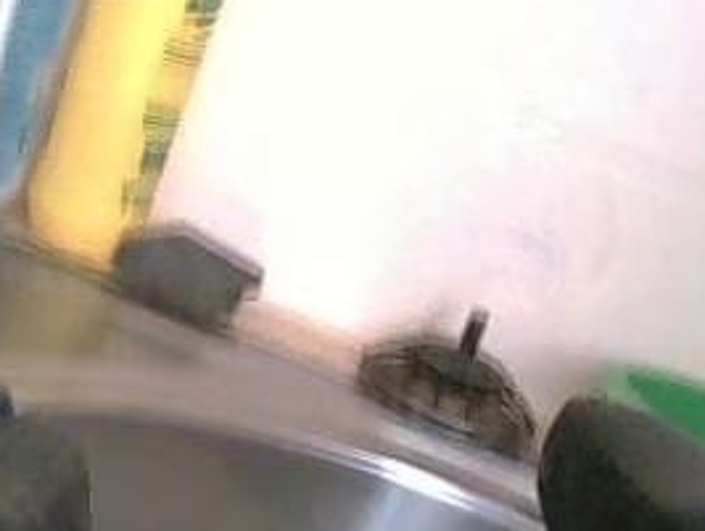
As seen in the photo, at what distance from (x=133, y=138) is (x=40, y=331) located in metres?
0.096

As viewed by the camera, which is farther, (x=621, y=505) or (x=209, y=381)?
(x=209, y=381)

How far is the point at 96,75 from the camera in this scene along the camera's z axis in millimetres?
391

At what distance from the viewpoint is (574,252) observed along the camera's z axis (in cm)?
44.7

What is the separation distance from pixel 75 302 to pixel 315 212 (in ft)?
0.359

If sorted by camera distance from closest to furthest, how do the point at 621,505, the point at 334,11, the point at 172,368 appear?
the point at 621,505 < the point at 172,368 < the point at 334,11

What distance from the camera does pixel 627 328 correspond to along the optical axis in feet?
1.486

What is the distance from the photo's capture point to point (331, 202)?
443mm

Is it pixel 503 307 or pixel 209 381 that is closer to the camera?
pixel 209 381

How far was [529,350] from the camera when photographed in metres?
0.456

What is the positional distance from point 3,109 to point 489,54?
0.608ft

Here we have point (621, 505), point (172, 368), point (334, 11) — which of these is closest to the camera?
point (621, 505)

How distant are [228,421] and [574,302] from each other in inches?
6.52

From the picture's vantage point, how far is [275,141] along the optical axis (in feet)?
1.434

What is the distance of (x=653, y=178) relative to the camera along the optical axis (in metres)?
0.440

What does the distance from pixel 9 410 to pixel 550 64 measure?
0.245 meters

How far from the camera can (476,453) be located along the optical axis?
1.310 ft

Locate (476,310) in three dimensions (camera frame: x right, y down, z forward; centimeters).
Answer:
(5.0, 1.9, 44.9)

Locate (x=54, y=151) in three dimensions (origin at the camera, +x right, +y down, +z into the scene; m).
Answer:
(-0.113, -0.043, 0.400)

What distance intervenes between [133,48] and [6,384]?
144 mm

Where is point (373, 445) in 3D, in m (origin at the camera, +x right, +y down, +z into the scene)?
(0.007, 0.064, 0.379)

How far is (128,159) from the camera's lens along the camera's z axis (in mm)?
417
